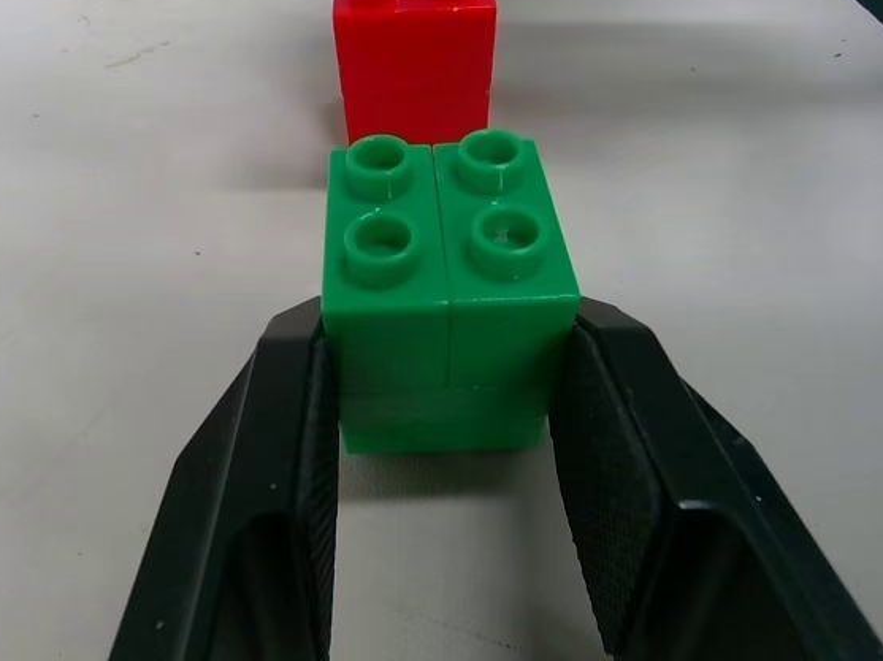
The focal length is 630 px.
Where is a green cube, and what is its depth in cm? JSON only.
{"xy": [384, 276], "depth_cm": 7.8}
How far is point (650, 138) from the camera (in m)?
0.142
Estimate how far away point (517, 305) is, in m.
0.077
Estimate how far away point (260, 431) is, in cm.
6.6
